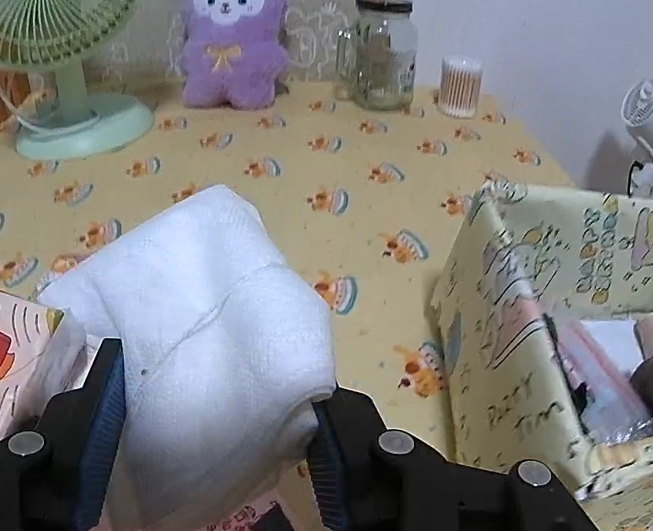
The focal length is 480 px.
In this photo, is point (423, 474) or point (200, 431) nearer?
point (423, 474)

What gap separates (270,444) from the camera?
0.295 feet

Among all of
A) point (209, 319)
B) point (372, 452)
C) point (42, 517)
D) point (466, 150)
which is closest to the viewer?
point (42, 517)

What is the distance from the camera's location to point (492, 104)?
25.29 inches

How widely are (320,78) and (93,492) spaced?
678 mm

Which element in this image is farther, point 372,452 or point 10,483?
point 372,452

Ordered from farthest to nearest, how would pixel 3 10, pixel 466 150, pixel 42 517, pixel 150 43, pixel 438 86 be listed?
pixel 438 86
pixel 150 43
pixel 466 150
pixel 3 10
pixel 42 517

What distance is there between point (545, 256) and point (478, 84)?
1.308ft

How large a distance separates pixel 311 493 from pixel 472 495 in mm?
148

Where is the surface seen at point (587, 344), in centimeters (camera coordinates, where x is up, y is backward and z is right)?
(-4.5, -23.9, 15.1)

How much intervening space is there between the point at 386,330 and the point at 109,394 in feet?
0.710

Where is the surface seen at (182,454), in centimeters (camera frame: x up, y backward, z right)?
(-4.2, -9.6, -3.0)

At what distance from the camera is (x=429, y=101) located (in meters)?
0.635

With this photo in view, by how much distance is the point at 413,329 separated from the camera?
0.963ft

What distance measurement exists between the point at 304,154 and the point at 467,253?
0.276 m

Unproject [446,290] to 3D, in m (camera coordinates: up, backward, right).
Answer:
(-0.015, -0.267, 0.069)

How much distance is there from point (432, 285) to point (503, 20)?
53.3cm

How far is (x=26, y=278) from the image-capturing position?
0.974 ft

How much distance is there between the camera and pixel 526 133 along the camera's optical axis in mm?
567

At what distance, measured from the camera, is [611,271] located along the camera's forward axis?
0.259m

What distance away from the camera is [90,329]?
4.69 inches

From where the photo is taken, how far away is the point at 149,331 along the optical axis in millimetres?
110

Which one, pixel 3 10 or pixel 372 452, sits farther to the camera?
pixel 3 10
